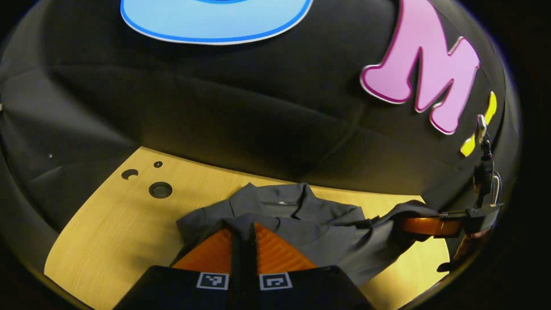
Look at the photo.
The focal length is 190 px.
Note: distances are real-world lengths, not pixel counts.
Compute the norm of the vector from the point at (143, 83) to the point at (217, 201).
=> ~0.315 meters.
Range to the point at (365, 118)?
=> ~0.293 meters.
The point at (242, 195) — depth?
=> ~0.400 meters.
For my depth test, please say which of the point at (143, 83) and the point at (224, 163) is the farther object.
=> The point at (224, 163).
